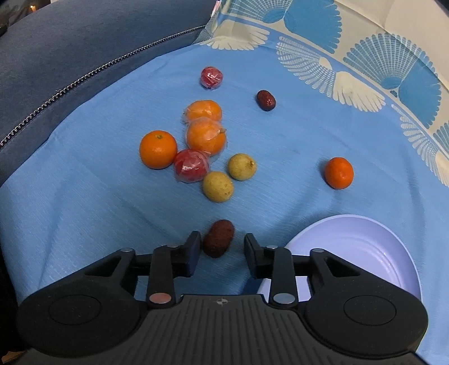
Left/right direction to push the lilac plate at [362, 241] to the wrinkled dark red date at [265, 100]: left.
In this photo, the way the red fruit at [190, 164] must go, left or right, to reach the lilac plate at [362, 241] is right.
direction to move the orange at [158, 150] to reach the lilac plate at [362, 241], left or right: right
